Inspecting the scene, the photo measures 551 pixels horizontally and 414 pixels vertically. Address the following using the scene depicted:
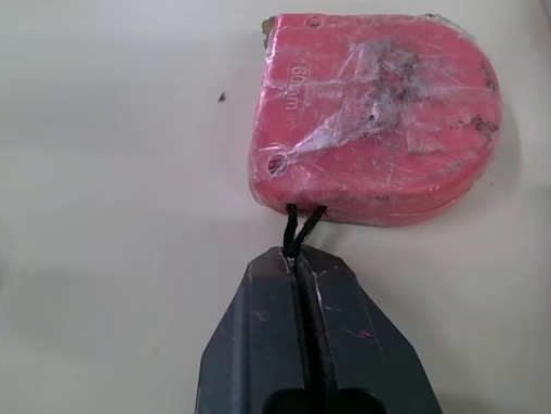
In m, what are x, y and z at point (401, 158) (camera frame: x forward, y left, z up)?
(0.096, -0.028, 0.011)

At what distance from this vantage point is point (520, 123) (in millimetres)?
111

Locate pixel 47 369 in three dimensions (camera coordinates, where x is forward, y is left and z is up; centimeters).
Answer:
(9.2, 5.3, -3.7)

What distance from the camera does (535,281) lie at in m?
0.09

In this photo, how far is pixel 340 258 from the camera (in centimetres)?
9.1

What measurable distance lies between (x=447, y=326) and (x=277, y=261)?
39mm

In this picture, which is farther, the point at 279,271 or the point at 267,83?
the point at 267,83

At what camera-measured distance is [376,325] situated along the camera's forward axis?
2.66 inches

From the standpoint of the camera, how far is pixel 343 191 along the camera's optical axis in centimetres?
9.5

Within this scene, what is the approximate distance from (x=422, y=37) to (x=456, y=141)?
0.03 metres

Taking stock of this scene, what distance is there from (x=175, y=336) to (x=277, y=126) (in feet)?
0.18

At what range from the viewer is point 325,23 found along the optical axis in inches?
4.56

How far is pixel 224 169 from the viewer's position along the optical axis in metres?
0.11

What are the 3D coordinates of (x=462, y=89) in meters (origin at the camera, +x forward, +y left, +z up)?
(0.103, -0.044, 0.028)

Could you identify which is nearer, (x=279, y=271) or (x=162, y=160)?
(x=279, y=271)

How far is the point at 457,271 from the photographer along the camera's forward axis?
0.10 m

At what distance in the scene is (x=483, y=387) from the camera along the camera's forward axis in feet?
0.28

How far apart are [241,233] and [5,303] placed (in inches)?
2.40

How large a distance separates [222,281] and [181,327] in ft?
0.05
